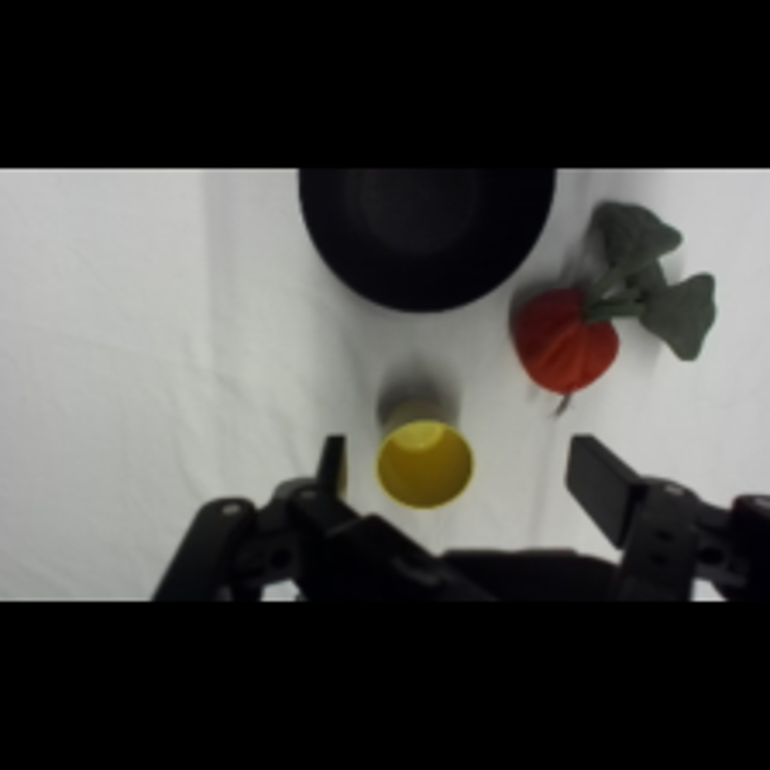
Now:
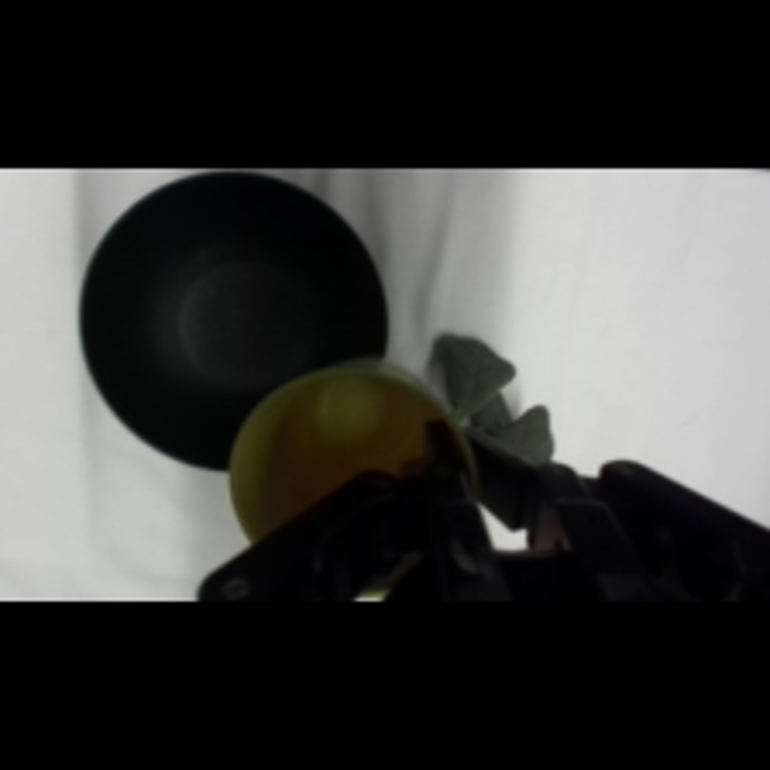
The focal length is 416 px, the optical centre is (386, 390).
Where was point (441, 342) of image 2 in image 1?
[603, 208]
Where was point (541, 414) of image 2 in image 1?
[706, 281]
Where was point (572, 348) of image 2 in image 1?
[754, 221]
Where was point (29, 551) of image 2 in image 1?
[250, 369]
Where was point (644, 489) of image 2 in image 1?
on the gripper
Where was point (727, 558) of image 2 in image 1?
on the gripper
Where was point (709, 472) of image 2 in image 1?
out of view
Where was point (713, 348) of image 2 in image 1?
out of view
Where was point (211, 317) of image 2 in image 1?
[388, 181]
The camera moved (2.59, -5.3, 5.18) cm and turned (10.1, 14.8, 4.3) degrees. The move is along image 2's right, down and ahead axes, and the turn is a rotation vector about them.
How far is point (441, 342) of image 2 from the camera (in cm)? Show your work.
Same point in image 1: (603, 208)
Lens distortion: small
Corrected for the turn = (603, 208) rotated by (-10.1, -14.8, -4.3) degrees = (463, 292)
Shift in y = 292 − 342 = -50 px
Pixels from centre = 292 − 390 = -98 px
Depth = (focal length × move down − pixels from centre × move ahead) / shift = (416 × (-5.3) − (-98) × 5.18) / (-50) = (-2204.8 − (-507.64)) / (-50) = -1697.16 / (-50) = 33.9 cm
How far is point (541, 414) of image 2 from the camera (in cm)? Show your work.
Same point in image 1: (706, 281)
Lens distortion: small
Corrected for the turn = (706, 281) rotated by (-10.1, -14.8, -4.3) degrees = (549, 350)
Shift in y = 350 − 414 = -64 px
Pixels from centre = 350 − 390 = -40 px
Depth = (focal length × move down − pixels from centre × move ahead) / shift = (416 × (-5.3) − (-40) × 5.18) / (-64) = (-2204.8 − (-207.2)) / (-64) = -1997.6 / (-64) = 31.2 cm
